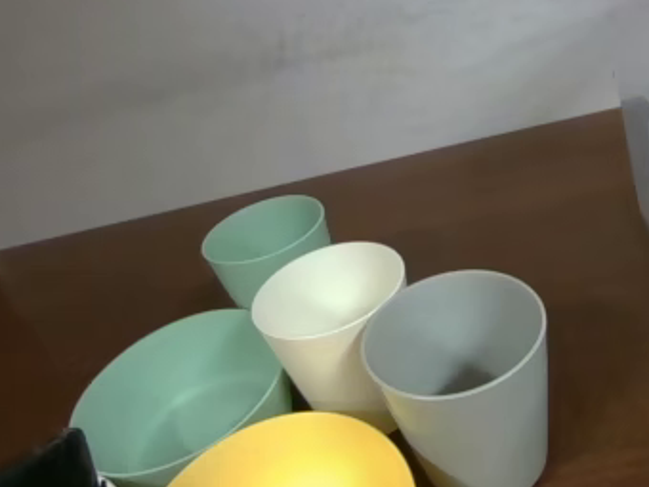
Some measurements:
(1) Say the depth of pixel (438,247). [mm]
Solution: 458 millimetres.
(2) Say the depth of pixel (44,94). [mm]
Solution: 652 millimetres.
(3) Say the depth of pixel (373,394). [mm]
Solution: 288 millimetres.
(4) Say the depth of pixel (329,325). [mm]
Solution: 340 millimetres.
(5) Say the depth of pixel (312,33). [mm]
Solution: 578 millimetres.
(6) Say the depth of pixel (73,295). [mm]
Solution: 593 millimetres.
